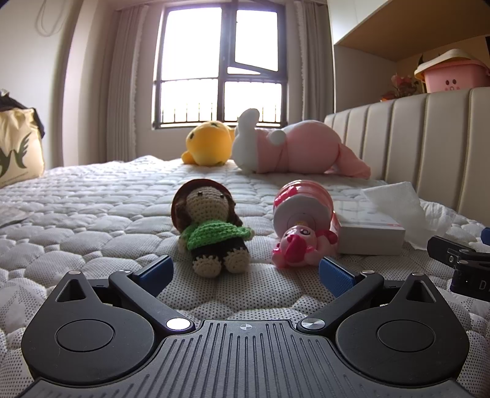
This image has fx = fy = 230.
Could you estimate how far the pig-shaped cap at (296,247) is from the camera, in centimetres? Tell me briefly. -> 19.6 cm or so.
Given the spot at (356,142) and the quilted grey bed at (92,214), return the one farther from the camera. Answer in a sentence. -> The spot at (356,142) is the more distant one.
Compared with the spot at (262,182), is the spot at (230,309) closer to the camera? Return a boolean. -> True
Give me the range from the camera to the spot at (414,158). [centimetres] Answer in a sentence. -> The depth is 57.4 cm.
